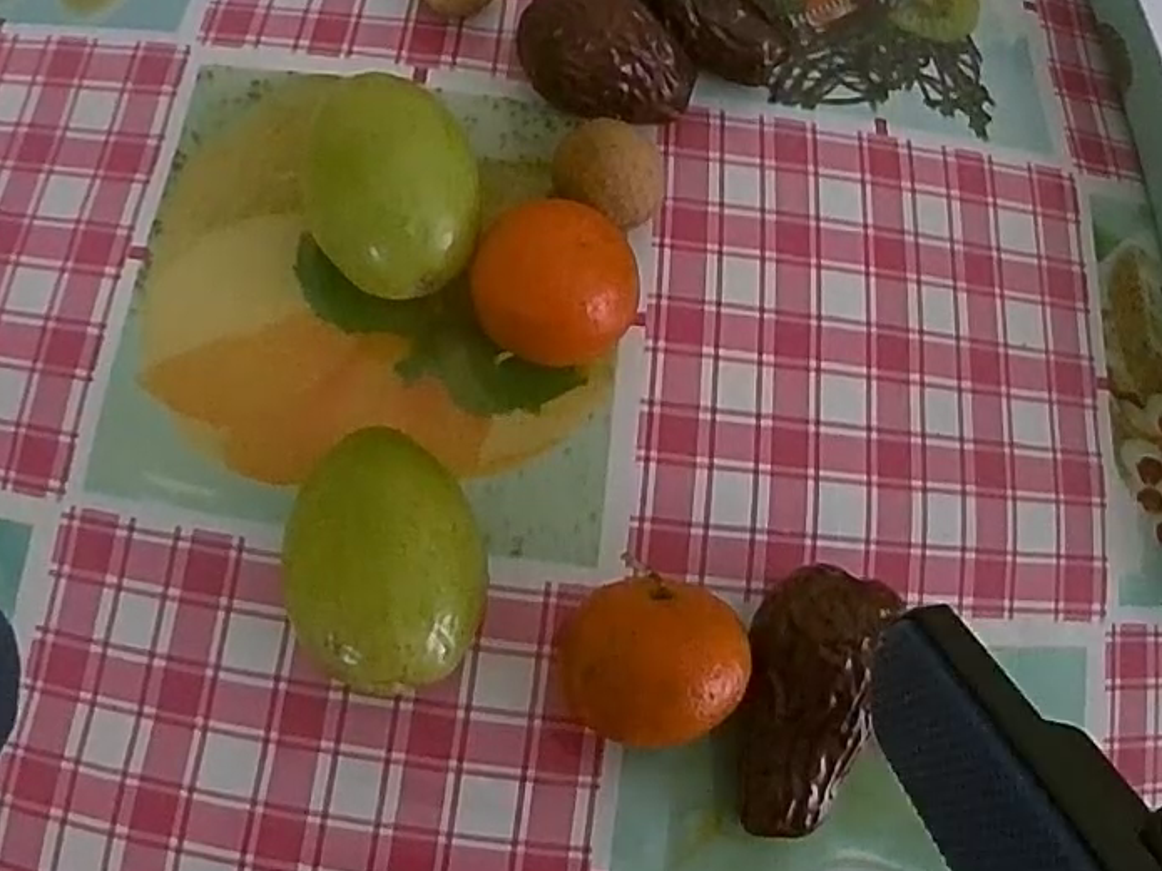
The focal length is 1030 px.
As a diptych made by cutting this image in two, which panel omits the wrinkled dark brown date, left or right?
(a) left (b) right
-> a
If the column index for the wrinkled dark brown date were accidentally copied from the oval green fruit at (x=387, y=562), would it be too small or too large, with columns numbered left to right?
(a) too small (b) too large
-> a
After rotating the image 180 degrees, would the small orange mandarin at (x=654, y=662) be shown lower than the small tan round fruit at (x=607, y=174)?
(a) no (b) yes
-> a
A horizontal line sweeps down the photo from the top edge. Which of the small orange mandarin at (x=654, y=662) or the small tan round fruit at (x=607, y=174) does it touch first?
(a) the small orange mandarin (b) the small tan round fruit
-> b
